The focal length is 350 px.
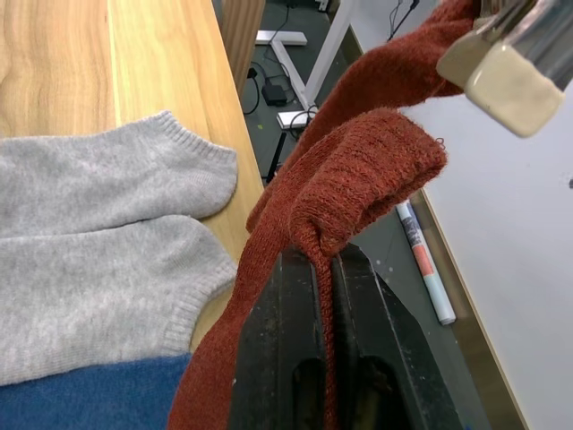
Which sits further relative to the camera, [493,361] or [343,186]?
[493,361]

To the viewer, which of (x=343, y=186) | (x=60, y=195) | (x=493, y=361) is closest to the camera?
(x=343, y=186)

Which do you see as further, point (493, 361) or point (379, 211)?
point (493, 361)

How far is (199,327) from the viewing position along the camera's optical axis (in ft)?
0.659

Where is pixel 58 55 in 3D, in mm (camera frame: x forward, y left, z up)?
(277, 185, 125)

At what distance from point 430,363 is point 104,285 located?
0.183 meters

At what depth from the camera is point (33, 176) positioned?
20.7cm

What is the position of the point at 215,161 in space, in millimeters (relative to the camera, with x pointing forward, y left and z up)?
(252, 53, 36)

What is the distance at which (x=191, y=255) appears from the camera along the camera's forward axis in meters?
0.212

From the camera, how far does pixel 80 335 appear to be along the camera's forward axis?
17.5 centimetres

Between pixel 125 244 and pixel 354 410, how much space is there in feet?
0.589

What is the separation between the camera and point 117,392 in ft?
0.557

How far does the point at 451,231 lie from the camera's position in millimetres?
1069

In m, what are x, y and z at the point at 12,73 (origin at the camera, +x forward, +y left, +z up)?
(0.254, 0.204, 0.102)

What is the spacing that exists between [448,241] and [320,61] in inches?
27.63

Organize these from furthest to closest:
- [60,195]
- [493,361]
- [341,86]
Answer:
1. [493,361]
2. [60,195]
3. [341,86]

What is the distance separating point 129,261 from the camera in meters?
0.201

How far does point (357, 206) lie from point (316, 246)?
0.013 m

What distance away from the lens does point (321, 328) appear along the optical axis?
0.206 ft

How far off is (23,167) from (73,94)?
80 mm

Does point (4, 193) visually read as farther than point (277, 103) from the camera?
No

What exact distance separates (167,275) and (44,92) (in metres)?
0.172

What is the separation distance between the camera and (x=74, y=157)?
221 millimetres
